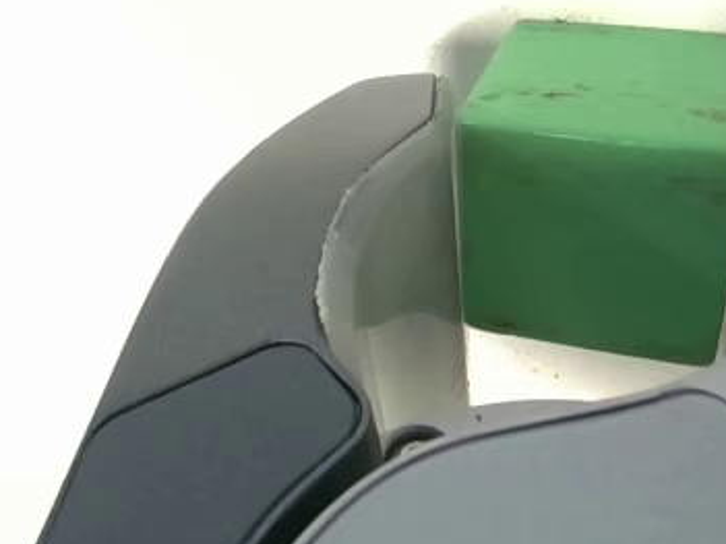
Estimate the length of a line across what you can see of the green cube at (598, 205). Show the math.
True span ≈ 5.3 cm
Opposite edges: (587, 346), (613, 27)
Span in pixels = √((613 - 587)² + (346 - 27)²) = 320 px
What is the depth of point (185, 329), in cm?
7.6
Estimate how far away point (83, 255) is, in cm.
21.4
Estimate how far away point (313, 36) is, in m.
0.160
